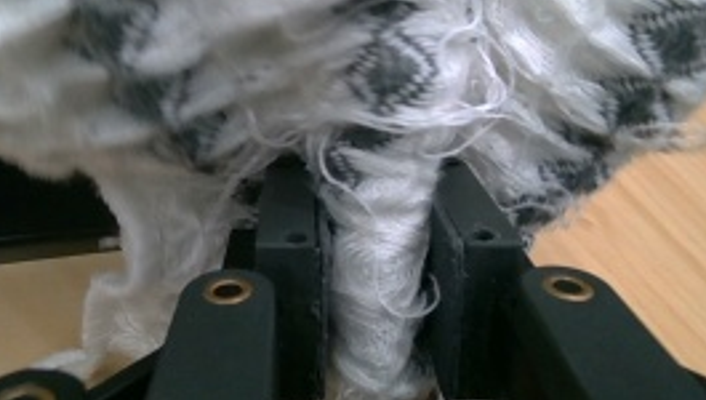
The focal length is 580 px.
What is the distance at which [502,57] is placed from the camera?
0.312 feet

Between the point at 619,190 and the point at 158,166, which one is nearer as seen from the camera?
the point at 158,166

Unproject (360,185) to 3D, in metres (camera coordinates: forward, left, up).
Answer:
(0.088, -0.001, 0.002)

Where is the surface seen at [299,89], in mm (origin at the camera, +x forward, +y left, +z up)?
(89, 8, 17)

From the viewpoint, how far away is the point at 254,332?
64 millimetres

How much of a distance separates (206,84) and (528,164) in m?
0.058

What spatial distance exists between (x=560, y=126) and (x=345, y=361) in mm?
54

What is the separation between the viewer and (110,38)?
0.261 feet

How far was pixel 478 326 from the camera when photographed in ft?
0.263

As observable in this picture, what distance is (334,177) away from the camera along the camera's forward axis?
0.296 feet

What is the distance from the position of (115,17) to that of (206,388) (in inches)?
2.09

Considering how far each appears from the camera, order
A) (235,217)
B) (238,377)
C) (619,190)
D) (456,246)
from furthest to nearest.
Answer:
(619,190)
(235,217)
(456,246)
(238,377)

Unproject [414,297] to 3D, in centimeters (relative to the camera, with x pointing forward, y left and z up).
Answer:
(8.8, -0.9, -1.4)

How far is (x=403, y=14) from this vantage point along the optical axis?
0.275 feet

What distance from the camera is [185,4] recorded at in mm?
79

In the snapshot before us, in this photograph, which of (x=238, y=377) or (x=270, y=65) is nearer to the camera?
(x=238, y=377)

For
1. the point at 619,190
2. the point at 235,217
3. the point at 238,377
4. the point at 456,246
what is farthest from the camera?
the point at 619,190

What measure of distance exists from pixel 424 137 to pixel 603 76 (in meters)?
0.033

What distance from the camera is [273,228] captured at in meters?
0.080

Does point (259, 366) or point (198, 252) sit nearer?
point (259, 366)

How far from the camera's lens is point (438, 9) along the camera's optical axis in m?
0.085

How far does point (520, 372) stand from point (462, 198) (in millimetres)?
26
